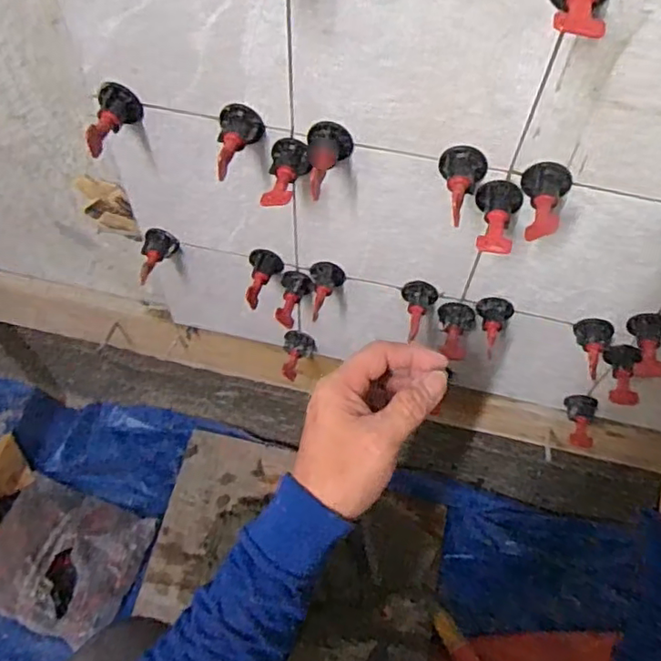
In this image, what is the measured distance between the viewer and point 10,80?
46.8 centimetres

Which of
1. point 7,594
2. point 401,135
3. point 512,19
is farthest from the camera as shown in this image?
point 7,594

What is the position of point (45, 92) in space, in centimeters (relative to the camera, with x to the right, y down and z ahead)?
(-22.3, -18.7, 46.6)

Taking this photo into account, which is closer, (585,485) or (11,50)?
(11,50)

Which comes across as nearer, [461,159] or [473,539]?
[461,159]

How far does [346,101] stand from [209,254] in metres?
0.230

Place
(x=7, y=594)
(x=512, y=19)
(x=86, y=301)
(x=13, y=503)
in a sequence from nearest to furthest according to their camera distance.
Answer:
(x=512, y=19), (x=86, y=301), (x=7, y=594), (x=13, y=503)

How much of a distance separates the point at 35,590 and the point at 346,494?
692 mm

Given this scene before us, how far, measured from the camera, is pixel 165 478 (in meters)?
0.971

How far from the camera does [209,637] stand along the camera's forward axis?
357 millimetres

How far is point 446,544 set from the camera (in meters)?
0.934

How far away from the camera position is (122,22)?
37.6cm

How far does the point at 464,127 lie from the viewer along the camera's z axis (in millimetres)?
381

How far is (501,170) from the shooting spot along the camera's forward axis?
39.7 centimetres

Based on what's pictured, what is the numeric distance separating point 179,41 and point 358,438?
274mm

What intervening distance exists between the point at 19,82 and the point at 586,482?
0.848 meters

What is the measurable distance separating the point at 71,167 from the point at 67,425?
62.5 centimetres

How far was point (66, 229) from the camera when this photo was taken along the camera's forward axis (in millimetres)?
613

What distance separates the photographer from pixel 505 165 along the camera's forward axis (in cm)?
39.3

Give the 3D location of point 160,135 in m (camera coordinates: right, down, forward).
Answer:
(-0.127, -0.146, 0.442)

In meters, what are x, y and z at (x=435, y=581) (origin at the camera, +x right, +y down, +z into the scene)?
(0.154, 0.367, 0.868)

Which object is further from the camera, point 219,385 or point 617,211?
point 219,385

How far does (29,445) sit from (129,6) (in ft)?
2.720
